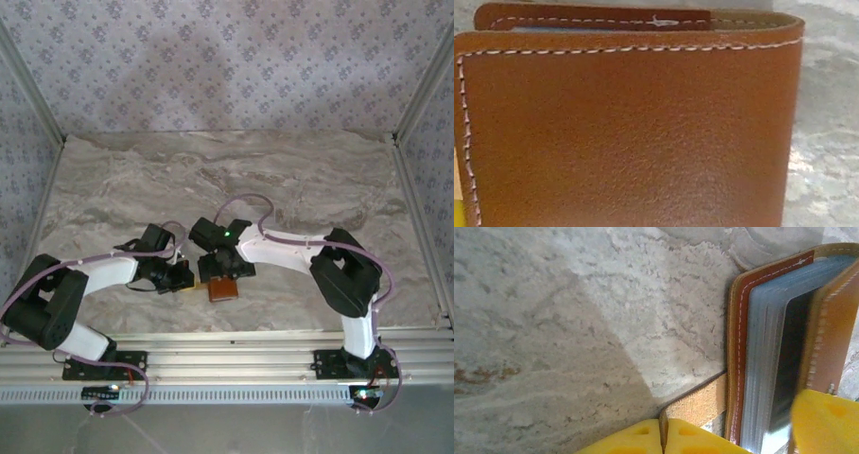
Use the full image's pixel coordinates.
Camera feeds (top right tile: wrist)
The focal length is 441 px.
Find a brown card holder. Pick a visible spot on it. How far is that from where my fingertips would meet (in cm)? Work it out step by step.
Where the fingertips would meet: at (671, 218), depth: about 9.3 cm
Brown card holder: at (632, 164), depth: about 9.0 cm
Forward = object depth - fingertip depth = 9.0 - 9.3 = -0.3 cm
Right of the fingertips: about -0.8 cm
Down from the fingertips: about -1.2 cm
Total distance = sqrt(forward^2 + right^2 + down^2) = sqrt((-0.3)^2 + (-0.8)^2 + (-1.2)^2) = 1.5 cm
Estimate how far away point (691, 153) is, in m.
0.09
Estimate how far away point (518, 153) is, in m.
0.09
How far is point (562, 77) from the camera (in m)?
0.09
